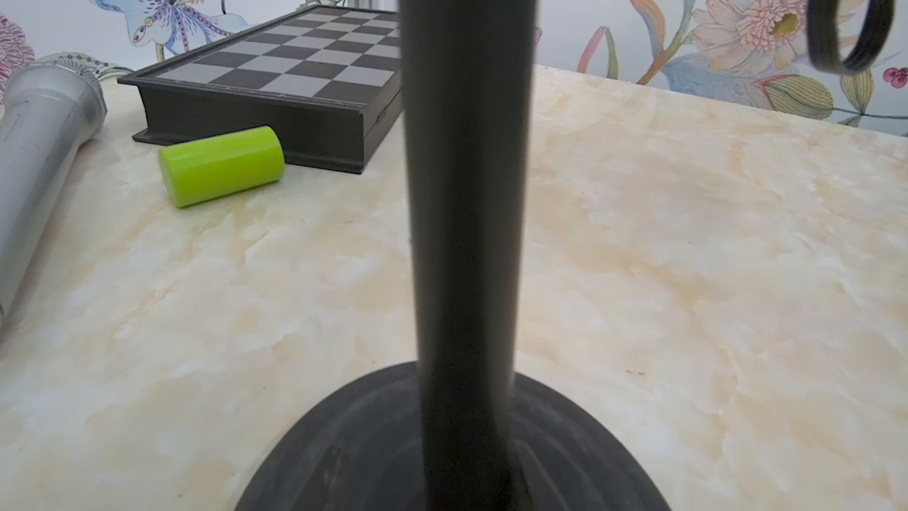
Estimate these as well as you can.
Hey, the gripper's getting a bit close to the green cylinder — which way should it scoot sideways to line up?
left

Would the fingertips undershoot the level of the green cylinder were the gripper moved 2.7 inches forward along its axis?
yep

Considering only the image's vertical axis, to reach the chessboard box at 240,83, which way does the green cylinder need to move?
up

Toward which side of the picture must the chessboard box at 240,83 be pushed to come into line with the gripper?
right

